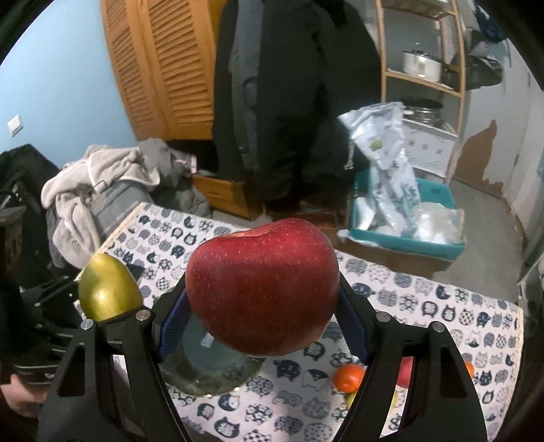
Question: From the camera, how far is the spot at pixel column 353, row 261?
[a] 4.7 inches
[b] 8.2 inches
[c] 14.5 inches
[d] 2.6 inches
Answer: [c] 14.5 inches

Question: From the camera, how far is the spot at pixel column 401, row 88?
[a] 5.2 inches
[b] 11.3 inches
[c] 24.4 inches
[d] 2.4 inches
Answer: [c] 24.4 inches

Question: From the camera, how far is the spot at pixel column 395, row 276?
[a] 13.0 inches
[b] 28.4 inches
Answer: [a] 13.0 inches

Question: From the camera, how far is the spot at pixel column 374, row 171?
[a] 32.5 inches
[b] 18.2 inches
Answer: [b] 18.2 inches

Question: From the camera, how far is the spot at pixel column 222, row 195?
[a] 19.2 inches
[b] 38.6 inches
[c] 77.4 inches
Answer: [b] 38.6 inches

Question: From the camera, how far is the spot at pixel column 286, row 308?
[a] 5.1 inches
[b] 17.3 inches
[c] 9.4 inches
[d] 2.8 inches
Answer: [d] 2.8 inches

